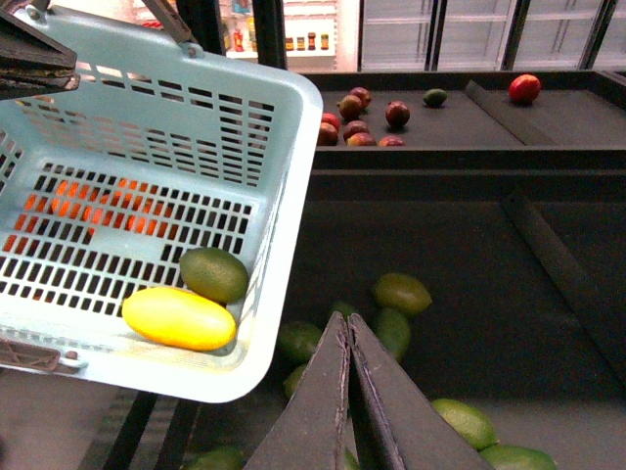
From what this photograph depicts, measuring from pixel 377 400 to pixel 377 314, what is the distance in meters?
0.56

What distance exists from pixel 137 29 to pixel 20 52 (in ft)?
0.58

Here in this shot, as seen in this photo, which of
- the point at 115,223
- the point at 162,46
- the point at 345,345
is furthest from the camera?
the point at 115,223

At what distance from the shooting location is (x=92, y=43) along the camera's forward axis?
1.184 ft

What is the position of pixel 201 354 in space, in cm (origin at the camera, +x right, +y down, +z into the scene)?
(-11.7, 12.1, 40.9)

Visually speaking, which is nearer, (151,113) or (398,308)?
(151,113)

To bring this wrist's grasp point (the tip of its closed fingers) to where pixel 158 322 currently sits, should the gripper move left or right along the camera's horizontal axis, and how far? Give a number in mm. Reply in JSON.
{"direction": "left", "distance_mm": 171}

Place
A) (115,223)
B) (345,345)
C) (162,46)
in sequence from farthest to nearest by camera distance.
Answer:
1. (115,223)
2. (162,46)
3. (345,345)

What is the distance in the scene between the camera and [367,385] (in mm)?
74

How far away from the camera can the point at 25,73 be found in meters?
0.21

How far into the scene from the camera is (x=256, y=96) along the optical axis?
0.38 m

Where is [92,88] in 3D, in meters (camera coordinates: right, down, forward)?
(-0.235, -0.161, 0.411)

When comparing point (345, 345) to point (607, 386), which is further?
point (607, 386)

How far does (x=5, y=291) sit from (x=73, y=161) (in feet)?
0.60

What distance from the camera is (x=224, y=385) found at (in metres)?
0.27

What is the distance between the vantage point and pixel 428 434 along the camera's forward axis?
62mm

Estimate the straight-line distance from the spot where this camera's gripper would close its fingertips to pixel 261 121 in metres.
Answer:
0.35

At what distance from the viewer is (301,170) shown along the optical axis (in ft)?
1.09

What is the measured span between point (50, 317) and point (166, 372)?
10.88 inches

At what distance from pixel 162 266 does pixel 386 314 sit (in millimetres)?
329

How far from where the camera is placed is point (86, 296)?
465mm

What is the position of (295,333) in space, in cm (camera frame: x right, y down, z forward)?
(-2.5, 13.3, 55.5)

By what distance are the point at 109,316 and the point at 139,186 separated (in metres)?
0.17

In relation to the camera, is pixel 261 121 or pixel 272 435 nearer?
pixel 272 435

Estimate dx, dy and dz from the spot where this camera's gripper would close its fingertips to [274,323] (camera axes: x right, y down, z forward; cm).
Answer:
(-3.7, 4.0, 18.9)

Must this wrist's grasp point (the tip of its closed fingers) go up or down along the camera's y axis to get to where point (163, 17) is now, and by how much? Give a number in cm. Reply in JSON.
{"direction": "up", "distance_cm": 21.0}

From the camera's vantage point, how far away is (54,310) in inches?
17.92
